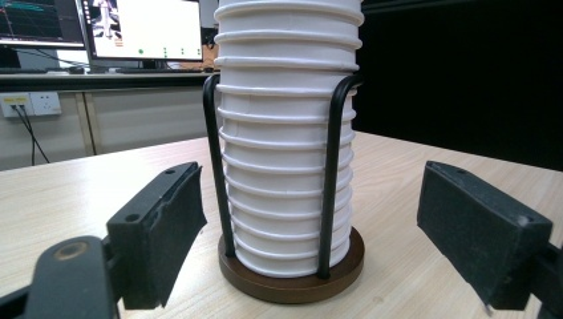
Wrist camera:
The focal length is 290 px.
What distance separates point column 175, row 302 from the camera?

176 mm

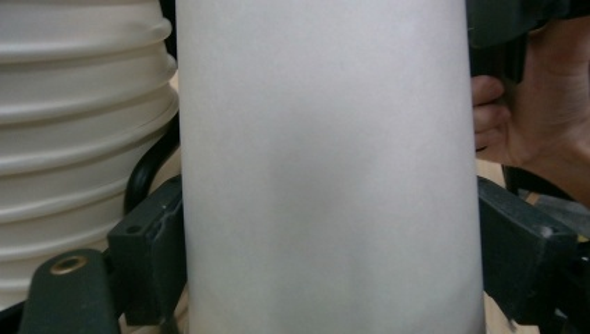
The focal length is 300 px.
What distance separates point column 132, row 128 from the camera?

92 mm

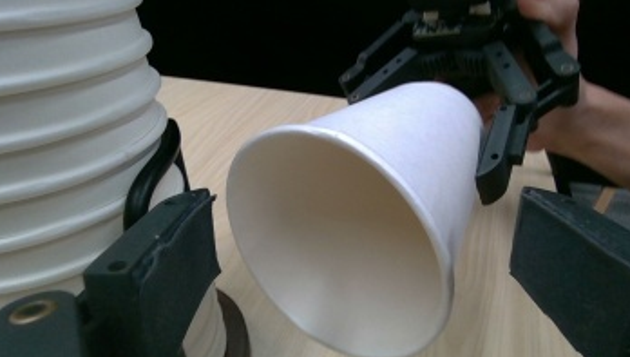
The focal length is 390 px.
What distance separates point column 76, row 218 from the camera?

112 mm

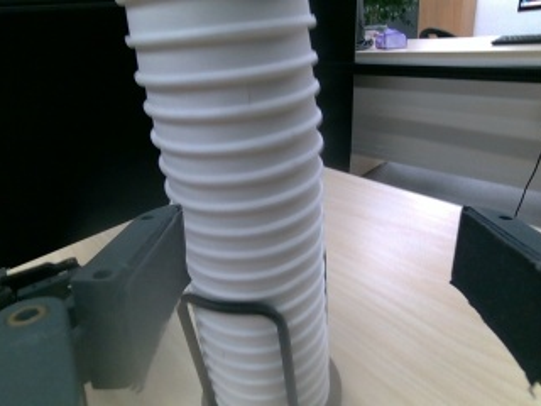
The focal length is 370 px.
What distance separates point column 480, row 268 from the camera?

86 mm

